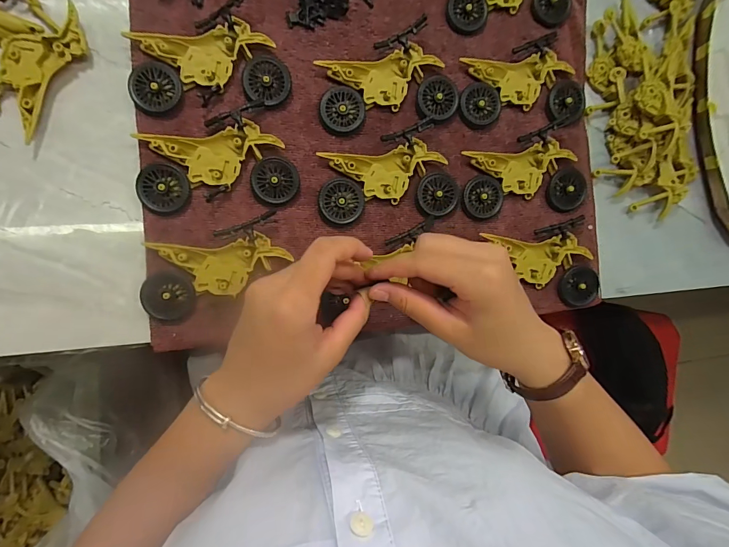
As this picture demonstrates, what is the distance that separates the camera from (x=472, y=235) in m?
0.333

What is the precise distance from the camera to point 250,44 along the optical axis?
0.291m

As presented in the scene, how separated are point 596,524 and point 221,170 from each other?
0.320 m

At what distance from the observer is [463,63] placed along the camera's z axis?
324 millimetres

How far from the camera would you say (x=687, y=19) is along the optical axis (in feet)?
1.195

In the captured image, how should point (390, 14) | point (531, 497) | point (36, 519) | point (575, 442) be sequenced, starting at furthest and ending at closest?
point (36, 519) → point (390, 14) → point (575, 442) → point (531, 497)

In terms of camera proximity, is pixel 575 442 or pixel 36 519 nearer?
pixel 575 442

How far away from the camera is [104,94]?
0.287m

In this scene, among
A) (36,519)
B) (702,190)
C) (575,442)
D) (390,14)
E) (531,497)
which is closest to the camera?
(531,497)

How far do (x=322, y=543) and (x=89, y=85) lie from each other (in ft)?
1.144

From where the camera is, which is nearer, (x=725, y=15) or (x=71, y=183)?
(x=71, y=183)

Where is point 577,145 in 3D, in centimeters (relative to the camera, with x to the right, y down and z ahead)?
(19.9, -12.0, 34.8)

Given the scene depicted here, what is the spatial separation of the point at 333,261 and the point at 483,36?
0.901ft

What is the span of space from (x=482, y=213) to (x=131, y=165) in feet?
0.953

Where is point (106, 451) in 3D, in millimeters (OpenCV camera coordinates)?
(-267, 184, 385)

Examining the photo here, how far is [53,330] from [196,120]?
0.633 ft

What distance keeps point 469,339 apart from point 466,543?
10.1cm

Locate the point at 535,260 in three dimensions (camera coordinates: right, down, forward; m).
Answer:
(0.154, -0.012, 0.334)

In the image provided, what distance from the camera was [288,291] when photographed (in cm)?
19.6

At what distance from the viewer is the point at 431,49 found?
0.323 m

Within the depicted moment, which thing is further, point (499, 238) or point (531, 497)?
point (499, 238)

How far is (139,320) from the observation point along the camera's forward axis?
11.28 inches

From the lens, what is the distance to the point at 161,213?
0.285 m
